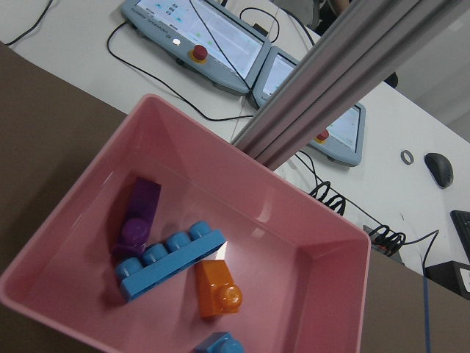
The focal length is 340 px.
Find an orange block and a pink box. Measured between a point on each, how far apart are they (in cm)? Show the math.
Orange block: pixel (221, 297), depth ~ 35.4 cm
Pink box: pixel (296, 257), depth ~ 49.0 cm
Gap across the image ~ 10.2 cm
Depth gap = 49.0 - 35.4 = 13.6 cm
Straight-line distance = sqrt(gap across the image**2 + depth gap**2) = sqrt(10.2**2 + 13.6**2) = 17.0 cm
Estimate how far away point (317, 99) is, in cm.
33.7
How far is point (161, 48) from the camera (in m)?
0.703
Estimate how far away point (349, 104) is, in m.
0.330
